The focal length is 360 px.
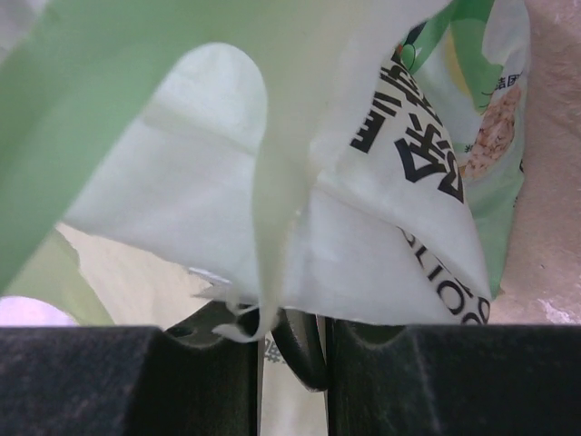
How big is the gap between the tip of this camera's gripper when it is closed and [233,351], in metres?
0.08

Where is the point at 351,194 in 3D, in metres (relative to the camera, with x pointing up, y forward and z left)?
(0.007, 0.093, -0.014)

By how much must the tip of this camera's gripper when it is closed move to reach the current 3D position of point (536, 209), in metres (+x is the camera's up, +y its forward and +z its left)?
(0.023, 0.037, -0.128)

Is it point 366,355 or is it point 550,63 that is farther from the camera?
point 550,63

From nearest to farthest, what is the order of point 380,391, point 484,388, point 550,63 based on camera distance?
1. point 484,388
2. point 380,391
3. point 550,63

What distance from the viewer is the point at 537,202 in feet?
0.61

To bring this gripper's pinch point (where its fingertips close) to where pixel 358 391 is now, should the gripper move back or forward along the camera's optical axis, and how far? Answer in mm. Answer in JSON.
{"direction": "back", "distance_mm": 90}

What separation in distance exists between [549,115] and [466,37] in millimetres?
64

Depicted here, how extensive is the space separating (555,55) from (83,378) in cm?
22.3

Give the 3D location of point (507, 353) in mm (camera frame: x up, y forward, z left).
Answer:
(-12, 33, -20)

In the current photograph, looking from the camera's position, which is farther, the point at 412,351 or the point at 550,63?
the point at 550,63

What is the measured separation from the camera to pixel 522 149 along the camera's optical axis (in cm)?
18.4

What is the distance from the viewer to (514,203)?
7.55 inches

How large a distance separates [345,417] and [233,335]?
3.0cm

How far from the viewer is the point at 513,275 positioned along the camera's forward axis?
0.20 metres

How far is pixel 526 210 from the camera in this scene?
7.49 inches

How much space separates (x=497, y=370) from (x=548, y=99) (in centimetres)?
19.5

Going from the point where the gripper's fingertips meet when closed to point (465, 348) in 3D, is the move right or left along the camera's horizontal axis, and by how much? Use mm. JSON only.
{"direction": "right", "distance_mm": 17}

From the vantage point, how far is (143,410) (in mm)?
37

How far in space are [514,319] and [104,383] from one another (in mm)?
225

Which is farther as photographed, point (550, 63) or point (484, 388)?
point (550, 63)

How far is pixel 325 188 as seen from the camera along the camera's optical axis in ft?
0.30

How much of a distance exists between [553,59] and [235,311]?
193 millimetres

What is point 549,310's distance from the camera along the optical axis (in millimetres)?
188

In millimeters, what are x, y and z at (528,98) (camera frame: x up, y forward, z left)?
(64, 182, -120)

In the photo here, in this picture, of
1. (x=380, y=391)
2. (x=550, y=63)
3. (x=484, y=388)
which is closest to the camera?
(x=484, y=388)

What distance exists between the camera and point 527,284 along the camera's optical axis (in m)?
0.19
